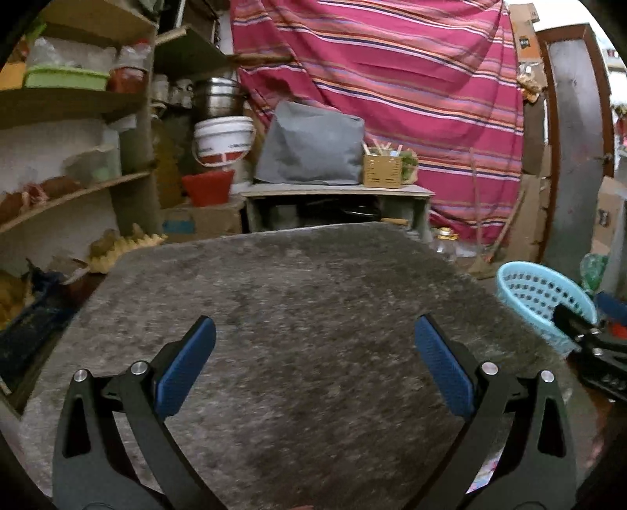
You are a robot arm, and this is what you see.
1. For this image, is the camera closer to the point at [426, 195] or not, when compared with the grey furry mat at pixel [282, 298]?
no
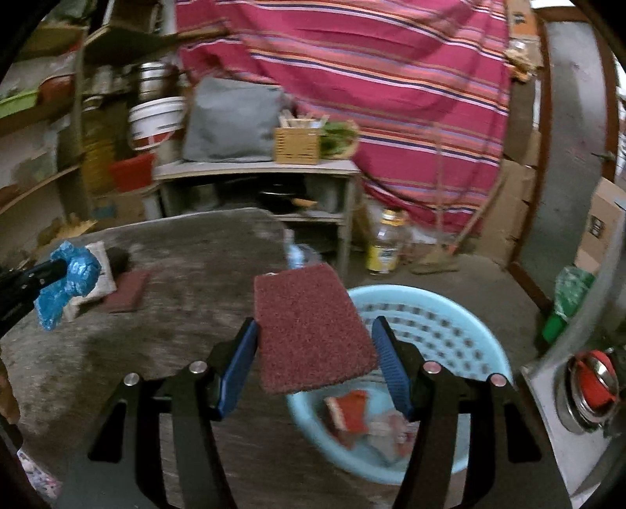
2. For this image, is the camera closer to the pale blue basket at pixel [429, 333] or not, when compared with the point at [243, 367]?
no
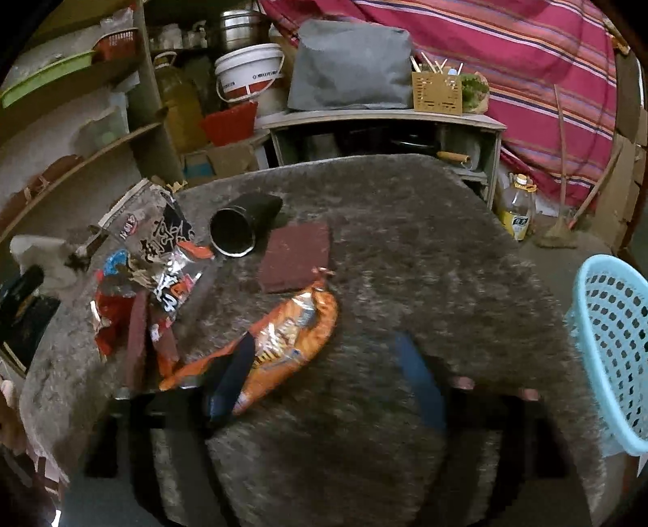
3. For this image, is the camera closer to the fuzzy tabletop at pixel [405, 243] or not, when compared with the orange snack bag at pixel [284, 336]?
no
